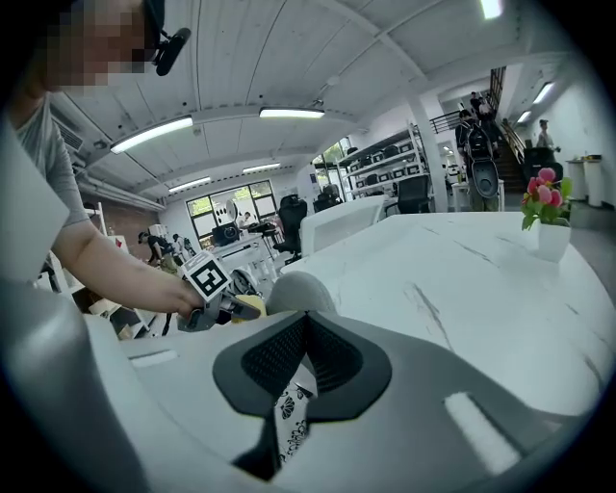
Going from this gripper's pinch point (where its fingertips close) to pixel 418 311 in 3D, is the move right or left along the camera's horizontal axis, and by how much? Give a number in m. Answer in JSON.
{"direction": "right", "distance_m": 0.154}

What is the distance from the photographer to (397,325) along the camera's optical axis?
15.0 centimetres

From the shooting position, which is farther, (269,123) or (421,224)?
(269,123)

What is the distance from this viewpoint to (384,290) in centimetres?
22.6

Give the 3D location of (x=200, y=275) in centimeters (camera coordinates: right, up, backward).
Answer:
(-19.8, -6.7, -22.8)

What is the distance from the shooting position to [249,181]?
15.856 ft

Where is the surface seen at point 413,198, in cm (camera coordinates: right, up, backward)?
(145.8, 56.9, -174.3)

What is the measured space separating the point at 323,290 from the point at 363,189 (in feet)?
11.600

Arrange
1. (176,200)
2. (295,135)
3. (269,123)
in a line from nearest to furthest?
(269,123) → (295,135) → (176,200)

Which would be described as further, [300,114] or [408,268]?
[300,114]

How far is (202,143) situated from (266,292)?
327.1 centimetres

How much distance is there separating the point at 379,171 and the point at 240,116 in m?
2.955

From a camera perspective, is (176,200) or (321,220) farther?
(176,200)

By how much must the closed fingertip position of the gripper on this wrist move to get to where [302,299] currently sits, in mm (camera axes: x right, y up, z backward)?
(-4, -51, -133)

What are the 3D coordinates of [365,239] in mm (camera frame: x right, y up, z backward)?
(208, 1, -517)

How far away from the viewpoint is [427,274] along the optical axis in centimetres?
21.8

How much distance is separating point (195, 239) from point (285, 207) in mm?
4514

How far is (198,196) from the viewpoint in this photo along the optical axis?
426.8 centimetres

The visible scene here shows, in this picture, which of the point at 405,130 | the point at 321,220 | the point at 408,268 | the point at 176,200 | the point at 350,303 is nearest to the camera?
the point at 350,303

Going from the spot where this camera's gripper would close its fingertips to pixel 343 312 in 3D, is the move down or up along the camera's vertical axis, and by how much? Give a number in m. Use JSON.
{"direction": "down", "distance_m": 0.059}

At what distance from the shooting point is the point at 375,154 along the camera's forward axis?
8.986ft

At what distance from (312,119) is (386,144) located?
176.8cm

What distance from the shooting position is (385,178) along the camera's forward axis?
2.784 metres

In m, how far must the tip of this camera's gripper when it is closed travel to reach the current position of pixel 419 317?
0.162

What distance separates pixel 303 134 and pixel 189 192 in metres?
4.234

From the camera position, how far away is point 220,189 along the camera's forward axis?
4.518 meters

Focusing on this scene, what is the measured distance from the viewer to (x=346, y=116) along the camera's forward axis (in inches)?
111.48
